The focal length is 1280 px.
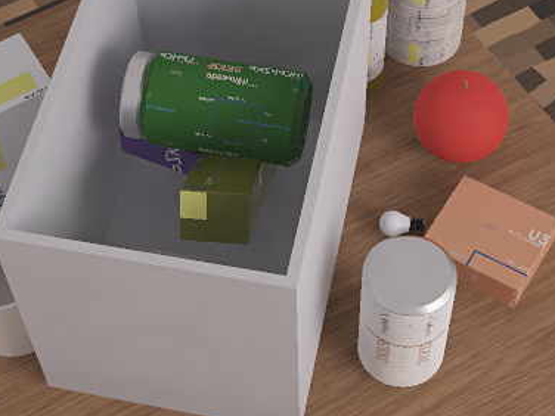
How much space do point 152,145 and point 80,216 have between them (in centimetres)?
7.9

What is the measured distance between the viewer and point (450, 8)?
109.9cm

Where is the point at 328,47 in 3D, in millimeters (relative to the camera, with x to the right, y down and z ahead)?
(41, -131, 1043)

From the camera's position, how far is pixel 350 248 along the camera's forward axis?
105.7cm

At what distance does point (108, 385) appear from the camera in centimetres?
96.8

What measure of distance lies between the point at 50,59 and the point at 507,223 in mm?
446

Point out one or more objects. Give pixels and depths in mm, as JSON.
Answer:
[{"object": "box", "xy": [493, 239], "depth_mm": 1026}, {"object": "jar", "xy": [216, 106], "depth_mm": 908}]

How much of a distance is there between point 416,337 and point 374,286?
0.170 feet

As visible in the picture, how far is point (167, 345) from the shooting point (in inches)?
35.00

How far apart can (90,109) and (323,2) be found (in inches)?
7.92

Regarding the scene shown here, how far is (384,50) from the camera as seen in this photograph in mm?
1131

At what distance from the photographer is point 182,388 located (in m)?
0.94

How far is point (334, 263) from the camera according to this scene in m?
1.04

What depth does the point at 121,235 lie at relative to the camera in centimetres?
106.6

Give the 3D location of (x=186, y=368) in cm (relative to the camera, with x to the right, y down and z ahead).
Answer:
(-6.5, 11.5, 91.3)
